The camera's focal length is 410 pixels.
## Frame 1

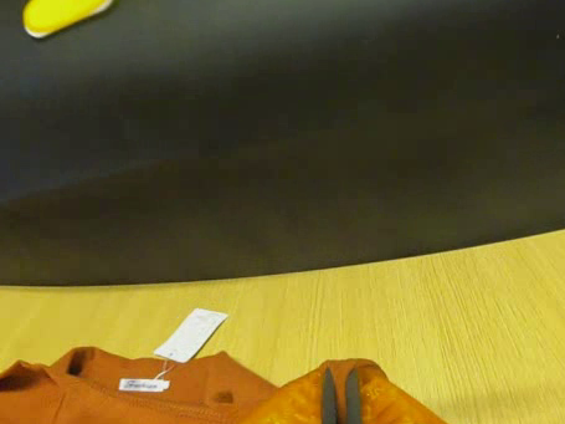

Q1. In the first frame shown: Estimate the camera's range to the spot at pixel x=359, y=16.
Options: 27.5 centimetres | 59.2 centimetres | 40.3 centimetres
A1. 27.5 centimetres

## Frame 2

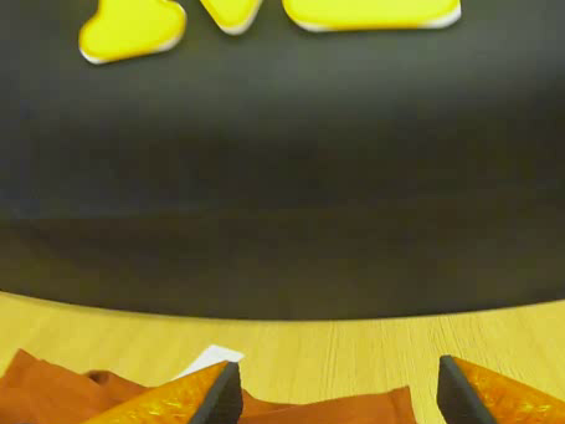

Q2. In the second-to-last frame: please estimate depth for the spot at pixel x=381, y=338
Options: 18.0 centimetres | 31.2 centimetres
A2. 31.2 centimetres

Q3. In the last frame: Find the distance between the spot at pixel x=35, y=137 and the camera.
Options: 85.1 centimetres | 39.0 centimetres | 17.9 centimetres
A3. 39.0 centimetres

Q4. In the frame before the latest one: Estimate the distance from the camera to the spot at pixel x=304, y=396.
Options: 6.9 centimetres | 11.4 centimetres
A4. 11.4 centimetres

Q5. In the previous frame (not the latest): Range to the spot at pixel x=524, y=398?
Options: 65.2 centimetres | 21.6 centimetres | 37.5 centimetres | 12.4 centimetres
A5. 21.6 centimetres

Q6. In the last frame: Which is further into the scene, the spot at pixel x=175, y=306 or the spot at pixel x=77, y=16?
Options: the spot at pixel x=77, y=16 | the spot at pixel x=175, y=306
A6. the spot at pixel x=175, y=306

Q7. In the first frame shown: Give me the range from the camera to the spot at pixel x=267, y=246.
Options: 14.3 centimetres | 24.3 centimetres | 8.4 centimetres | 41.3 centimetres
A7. 41.3 centimetres

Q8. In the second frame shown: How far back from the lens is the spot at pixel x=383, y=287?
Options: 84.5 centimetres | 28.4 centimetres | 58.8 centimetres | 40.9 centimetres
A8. 40.9 centimetres

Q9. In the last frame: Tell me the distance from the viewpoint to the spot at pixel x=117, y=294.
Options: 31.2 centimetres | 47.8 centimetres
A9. 47.8 centimetres

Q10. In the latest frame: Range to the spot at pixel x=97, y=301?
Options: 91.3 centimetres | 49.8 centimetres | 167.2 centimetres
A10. 49.8 centimetres

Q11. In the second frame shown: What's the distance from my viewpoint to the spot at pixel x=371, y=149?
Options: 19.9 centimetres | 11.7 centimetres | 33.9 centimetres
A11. 33.9 centimetres

